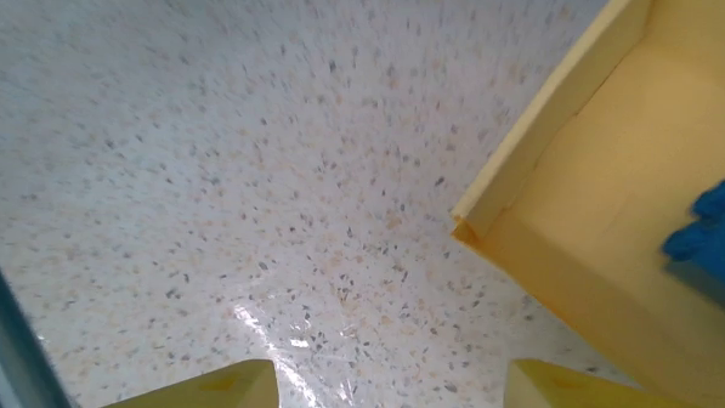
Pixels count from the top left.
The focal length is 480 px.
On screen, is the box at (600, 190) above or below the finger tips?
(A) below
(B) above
B
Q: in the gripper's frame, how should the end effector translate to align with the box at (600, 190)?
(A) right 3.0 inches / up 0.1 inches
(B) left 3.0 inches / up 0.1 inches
A
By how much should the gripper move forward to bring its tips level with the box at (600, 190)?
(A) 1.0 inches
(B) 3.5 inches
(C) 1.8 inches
B
